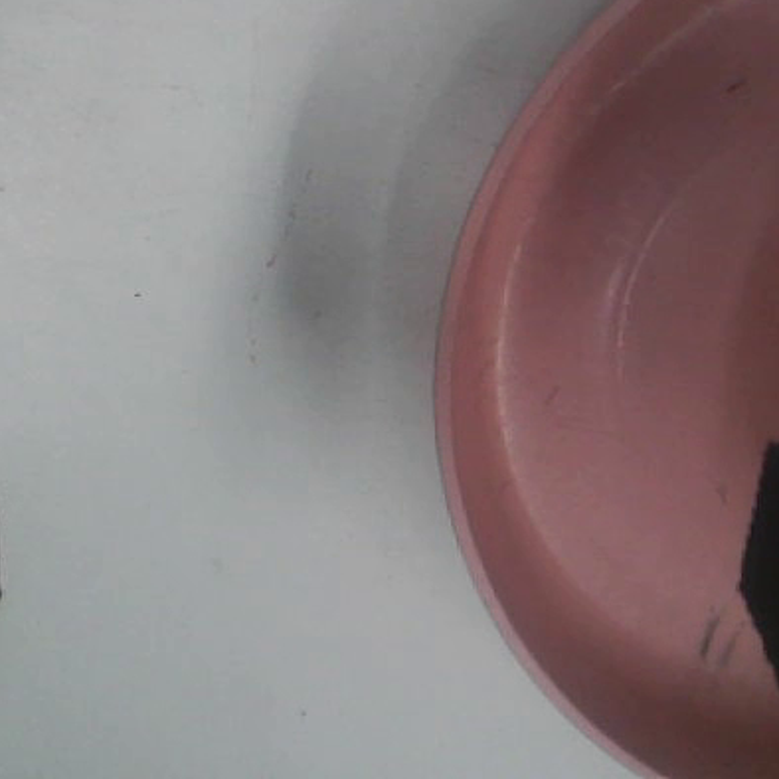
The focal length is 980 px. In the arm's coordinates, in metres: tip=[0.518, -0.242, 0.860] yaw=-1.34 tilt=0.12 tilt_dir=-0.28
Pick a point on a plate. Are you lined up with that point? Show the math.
Plate: pixel (627, 424)
Where the gripper would land: (333, 278)
Gap right in the image ~ 0.068 m
Gap up in the image ~ -0.031 m
Image right, in the arm's axes = (cos(yaw), sin(yaw)) = (cos(-1.34), sin(-1.34)) = (0.229, -0.973)
Image up, in the arm's axes = (-sin(yaw), cos(yaw)) = (0.973, 0.229)
Move = gap right * image right + gap up * image up = 0.068 * (0.229, -0.973) + (-0.031) * (0.973, 0.229) = (-0.015, -0.073) m
Goal = tip + move = (0.518, -0.242) + (-0.015, -0.073) = (0.503, -0.315) m
Length of the move = sqrt((-0.015)**2 + (-0.073)**2) = 0.075 m
Lined up (within 0.02 m)? 0.075 >= 0.02, so no
